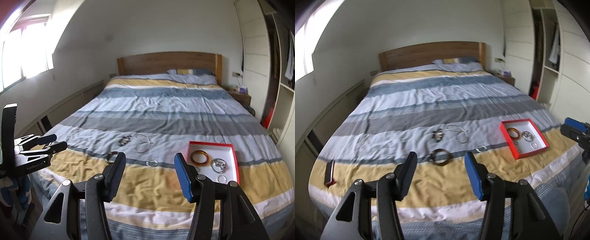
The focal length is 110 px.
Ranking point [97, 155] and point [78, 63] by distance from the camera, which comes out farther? Point [78, 63]
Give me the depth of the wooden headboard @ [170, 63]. Approximately 1.665 m
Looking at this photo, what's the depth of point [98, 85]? Approximately 2.085 m
